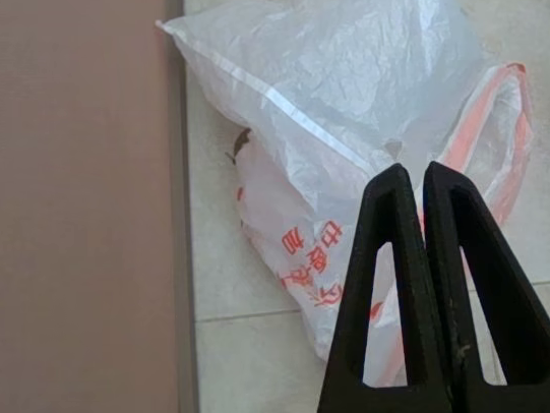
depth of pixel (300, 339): 65.3 centimeters
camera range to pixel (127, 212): 54.3 centimeters
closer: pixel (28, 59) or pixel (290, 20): pixel (28, 59)
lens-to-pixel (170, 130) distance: 66.2 centimeters
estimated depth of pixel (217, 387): 64.3 centimeters
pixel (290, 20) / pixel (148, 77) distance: 14.2 centimeters
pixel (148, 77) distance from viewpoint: 63.5 centimeters
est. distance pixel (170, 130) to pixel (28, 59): 22.9 centimeters
